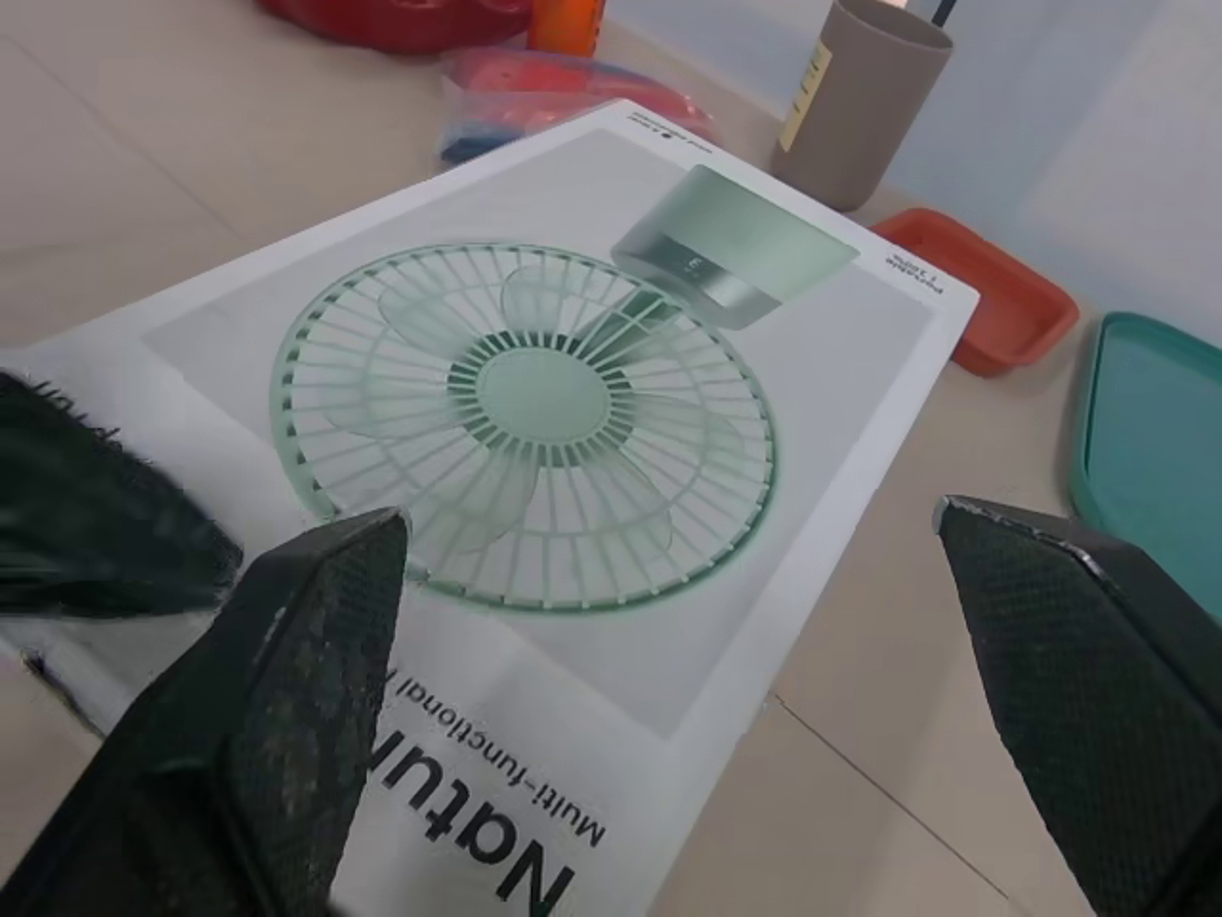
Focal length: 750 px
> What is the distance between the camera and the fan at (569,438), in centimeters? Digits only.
15.5
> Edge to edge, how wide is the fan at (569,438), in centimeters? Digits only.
10.4
